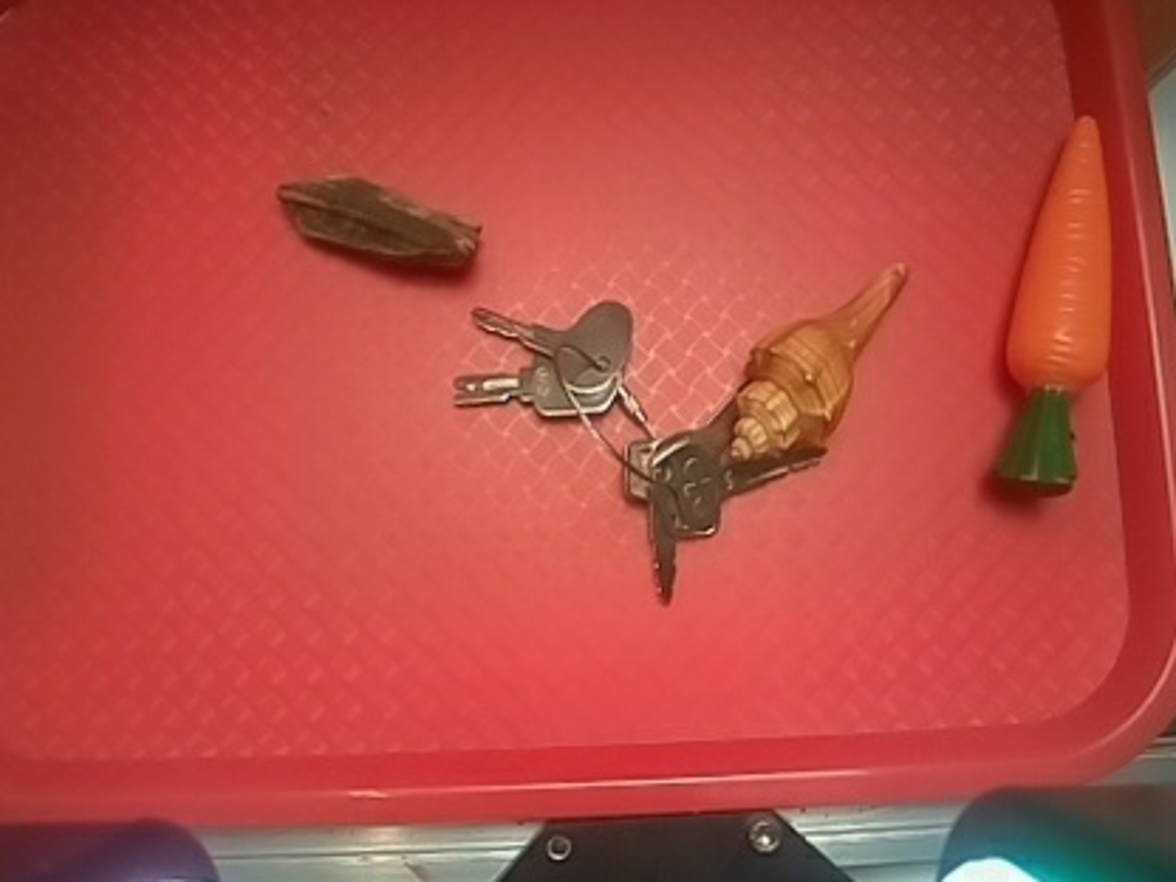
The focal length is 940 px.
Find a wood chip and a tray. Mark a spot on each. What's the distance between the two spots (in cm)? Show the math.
Wood chip: pixel (377, 221), depth ≈ 29.3 cm
Tray: pixel (267, 575), depth ≈ 29.9 cm
Difference in the image plane ≈ 11.8 cm
Depth difference = 29.9 − 29.3 = 0.6 cm
Straight-line distance = √(difference in the image plane² + depth difference²) = √(11.8² + 0.6²) = 11.8 cm
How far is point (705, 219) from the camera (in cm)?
30.5
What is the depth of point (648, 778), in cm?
27.8
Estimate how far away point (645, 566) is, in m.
0.295
